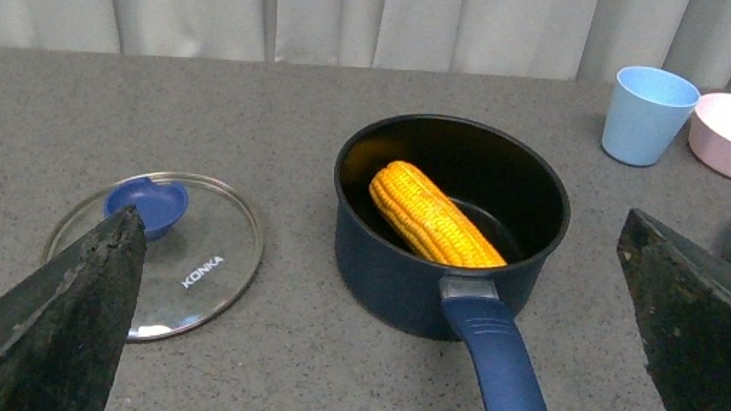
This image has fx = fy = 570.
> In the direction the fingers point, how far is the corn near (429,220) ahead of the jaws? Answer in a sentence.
For the fingertips to be even with the corn near (429,220), the arm must advance 247 mm.
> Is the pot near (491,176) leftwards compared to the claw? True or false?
false
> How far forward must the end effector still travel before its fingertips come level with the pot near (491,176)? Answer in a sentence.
Along the tool axis, the pot near (491,176) sits beyond the tool tip by 321 mm.
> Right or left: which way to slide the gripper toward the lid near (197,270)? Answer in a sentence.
To reach the lid near (197,270), the hand has to go left.
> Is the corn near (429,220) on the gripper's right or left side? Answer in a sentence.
Horizontally, the corn near (429,220) is offset from the gripper to the right.
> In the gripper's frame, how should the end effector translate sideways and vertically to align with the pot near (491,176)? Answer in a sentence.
Aligning the claw with the pot near (491,176) in the gripper's own frame takes 133 mm to the right and 217 mm down.
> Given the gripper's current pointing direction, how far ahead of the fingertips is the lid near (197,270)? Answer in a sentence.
Counting only the direction the gripper points, the lid near (197,270) is ahead of the jaw tips by 244 mm.
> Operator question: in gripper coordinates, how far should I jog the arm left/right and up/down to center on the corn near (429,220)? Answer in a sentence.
To line the gripper up with the corn near (429,220) in its own frame, it should move 66 mm to the right and 205 mm down.
